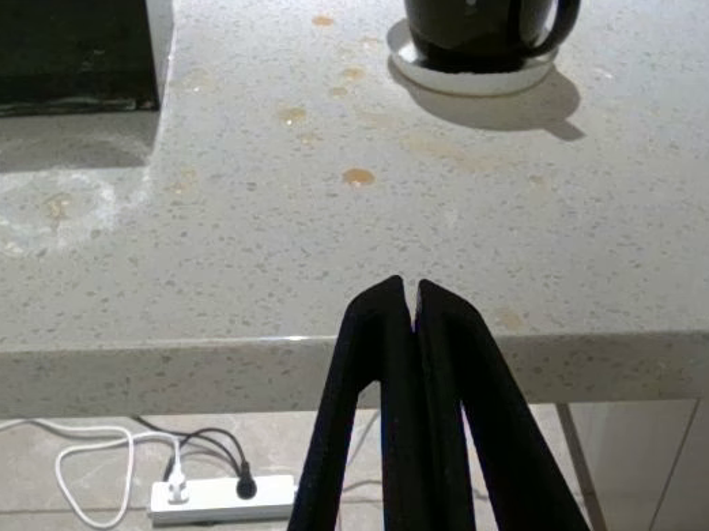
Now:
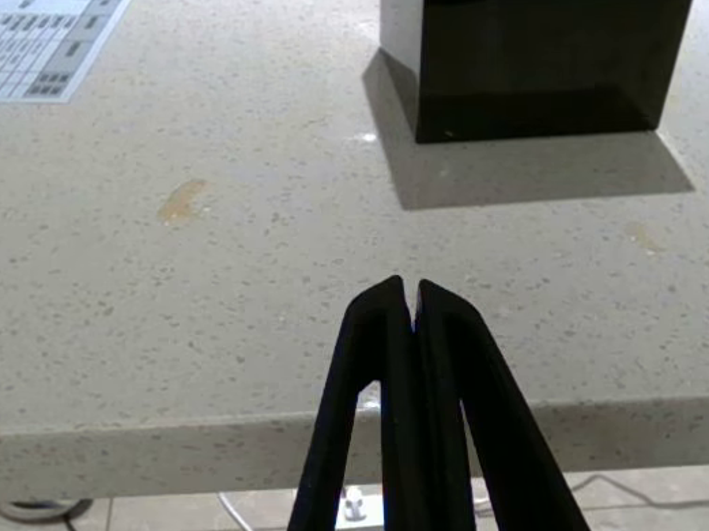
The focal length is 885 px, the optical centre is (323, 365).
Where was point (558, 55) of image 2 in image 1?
[29, 36]
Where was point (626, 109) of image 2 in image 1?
[113, 90]
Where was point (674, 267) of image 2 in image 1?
[62, 234]
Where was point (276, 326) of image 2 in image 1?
out of view
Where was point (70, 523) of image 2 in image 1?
out of view
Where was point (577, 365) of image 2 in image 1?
out of view
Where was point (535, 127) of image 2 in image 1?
[35, 105]
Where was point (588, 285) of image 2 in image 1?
out of view
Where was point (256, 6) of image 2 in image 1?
out of view
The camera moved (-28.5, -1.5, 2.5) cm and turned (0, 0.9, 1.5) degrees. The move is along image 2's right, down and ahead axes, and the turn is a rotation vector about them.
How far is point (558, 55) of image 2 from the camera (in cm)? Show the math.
In image 1: (29, 36)
Lens distortion: small
With the camera's turn undone = (29, 36) rotated by (0, -0.9, -1.5) degrees = (5, 42)
Disparity in x = 5 - 558 = -553 px
Pixels from centre = 5 - 323 = -318 px
Depth = (focal length * move right - pixels from centre * move ahead) / disparity = (885 * (-28.5) - (-318) * 2.5) / (-553) = (-25222.5 - (-795)) / (-553) = -24427.5 / (-553) = 44.2 cm
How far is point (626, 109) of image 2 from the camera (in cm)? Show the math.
In image 1: (113, 90)
Lens distortion: small
With the camera's turn undone = (113, 90) rotated by (0, -0.9, -1.5) degrees = (91, 95)
Disparity in x = 91 - 626 = -535 px
Pixels from centre = 91 - 323 = -232 px
Depth = (focal length * move right - pixels from centre * move ahead) / disparity = (885 * (-28.5) - (-232) * 2.5) / (-535) = (-25222.5 - (-580)) / (-535) = -24642.5 / (-535) = 46.1 cm
